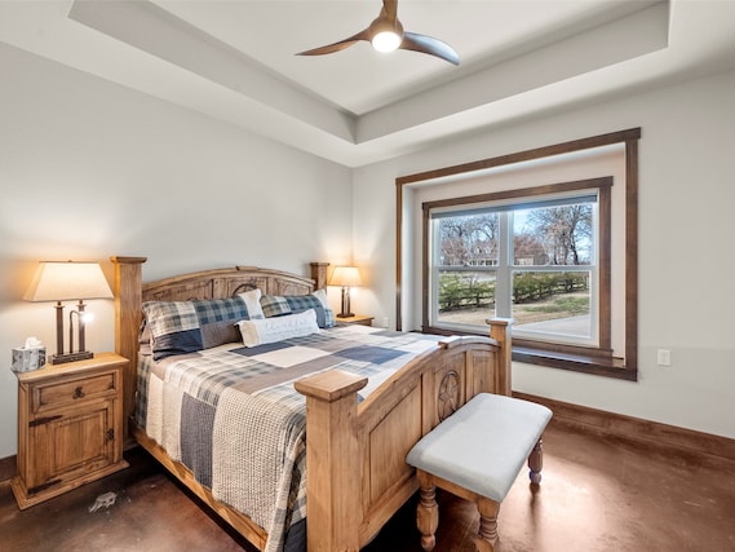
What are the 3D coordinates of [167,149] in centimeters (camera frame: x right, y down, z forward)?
(-162, -103, 285)

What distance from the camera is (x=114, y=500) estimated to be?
6.43ft

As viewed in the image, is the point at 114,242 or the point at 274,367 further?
the point at 114,242

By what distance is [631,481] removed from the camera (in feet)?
6.64

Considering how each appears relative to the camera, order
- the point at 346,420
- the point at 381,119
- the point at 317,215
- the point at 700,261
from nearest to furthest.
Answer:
the point at 346,420, the point at 700,261, the point at 381,119, the point at 317,215

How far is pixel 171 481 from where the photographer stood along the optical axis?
2.14 metres

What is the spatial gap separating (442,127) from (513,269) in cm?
160

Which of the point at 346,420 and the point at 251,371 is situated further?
the point at 251,371

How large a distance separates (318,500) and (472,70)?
3.10 meters

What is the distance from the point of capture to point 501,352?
2.42 meters

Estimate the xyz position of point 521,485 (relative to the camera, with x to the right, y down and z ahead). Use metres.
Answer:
(0.91, 1.24, 2.01)

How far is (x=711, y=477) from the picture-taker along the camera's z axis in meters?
2.04

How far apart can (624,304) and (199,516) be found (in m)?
3.28

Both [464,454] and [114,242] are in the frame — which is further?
[114,242]

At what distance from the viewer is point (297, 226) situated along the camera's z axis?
3872 millimetres

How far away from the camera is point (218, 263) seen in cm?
319

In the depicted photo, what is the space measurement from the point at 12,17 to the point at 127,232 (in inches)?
51.0

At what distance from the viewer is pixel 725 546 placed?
1.53 metres

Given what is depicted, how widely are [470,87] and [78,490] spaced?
12.7ft

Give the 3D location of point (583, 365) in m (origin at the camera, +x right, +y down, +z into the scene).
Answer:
(1.79, 0.74, 2.79)

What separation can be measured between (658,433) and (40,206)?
453 cm

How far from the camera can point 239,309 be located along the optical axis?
111 inches

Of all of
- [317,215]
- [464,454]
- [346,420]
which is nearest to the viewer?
[346,420]
